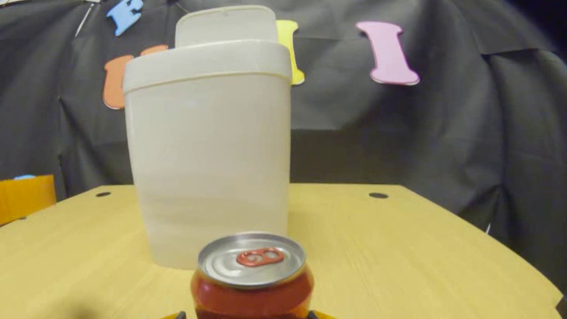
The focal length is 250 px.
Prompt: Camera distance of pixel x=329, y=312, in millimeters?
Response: It's roughly 192mm from the lens.

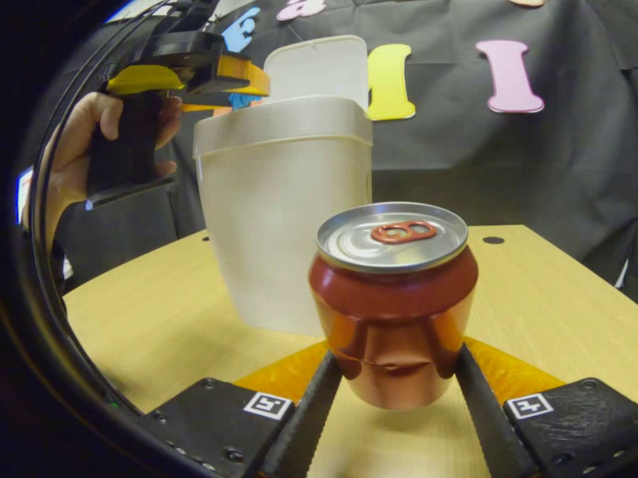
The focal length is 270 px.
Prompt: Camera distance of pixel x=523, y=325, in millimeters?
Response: It's roughly 234mm from the lens.

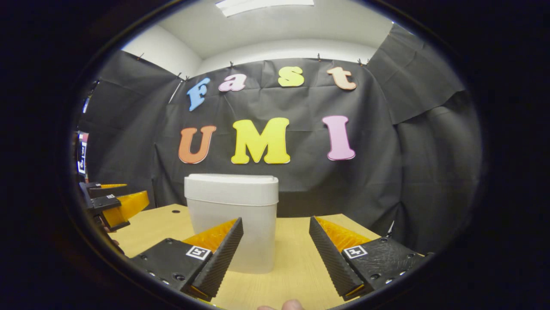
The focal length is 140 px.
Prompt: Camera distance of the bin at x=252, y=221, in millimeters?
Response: It's roughly 231mm from the lens.

